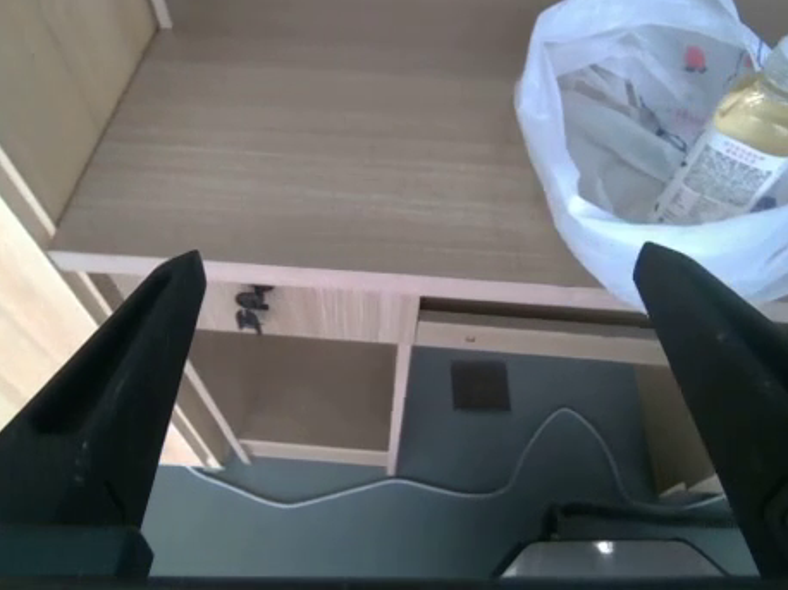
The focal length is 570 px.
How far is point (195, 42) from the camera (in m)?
0.605
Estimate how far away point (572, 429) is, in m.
1.053
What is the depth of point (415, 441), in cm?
104.6
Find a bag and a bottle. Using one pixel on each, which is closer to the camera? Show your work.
Bag: pixel (642, 47), depth ≈ 53.1 cm
Bottle: pixel (768, 117), depth ≈ 34.4 cm
Compare the depths: 34.4 < 53.1
Closer to the camera: bottle
